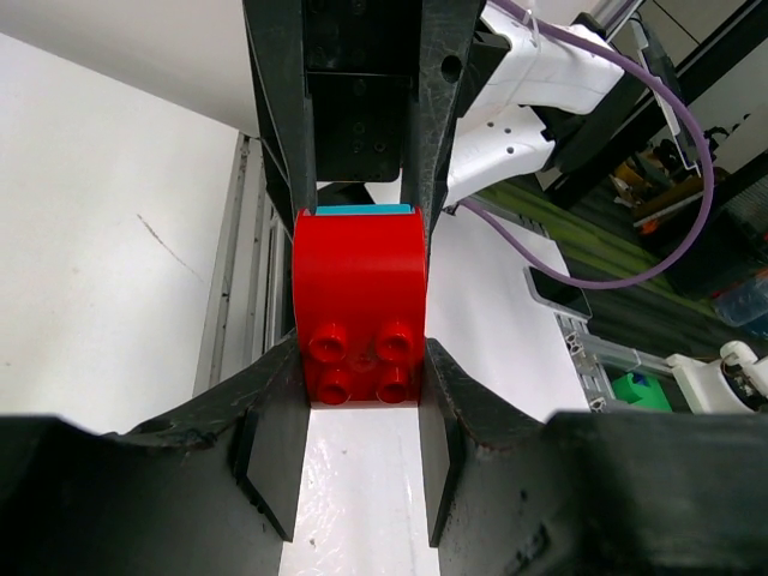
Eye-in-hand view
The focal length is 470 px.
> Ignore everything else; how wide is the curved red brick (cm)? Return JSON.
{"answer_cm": 3.2}
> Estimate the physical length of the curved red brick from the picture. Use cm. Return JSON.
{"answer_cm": 5.1}
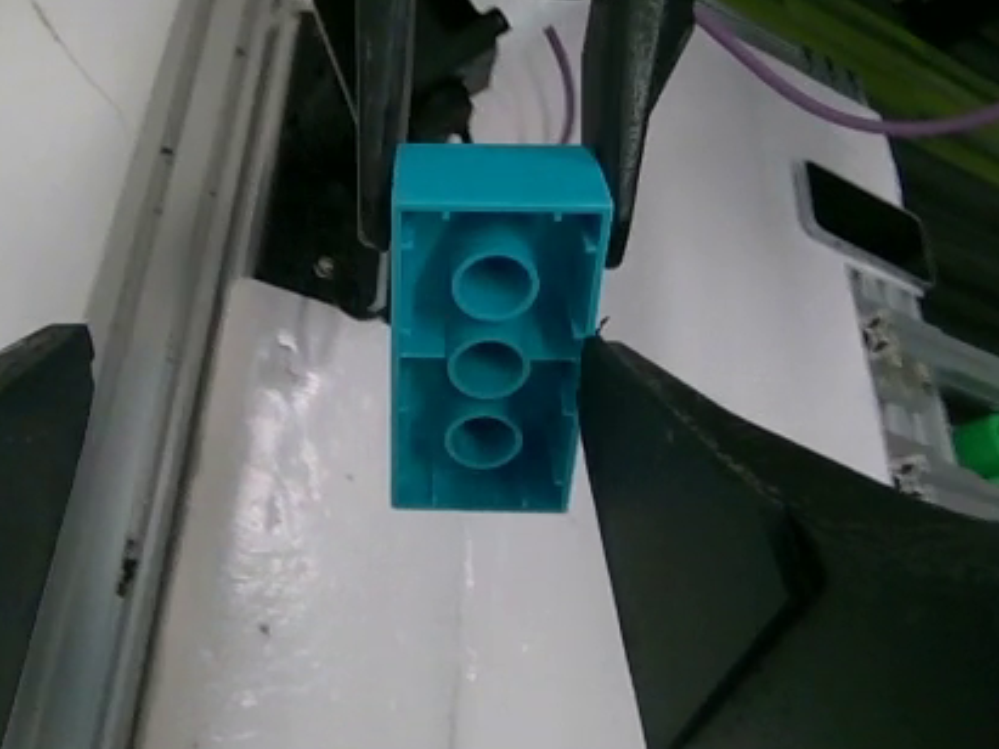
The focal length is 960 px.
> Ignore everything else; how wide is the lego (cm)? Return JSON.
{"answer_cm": 3.1}
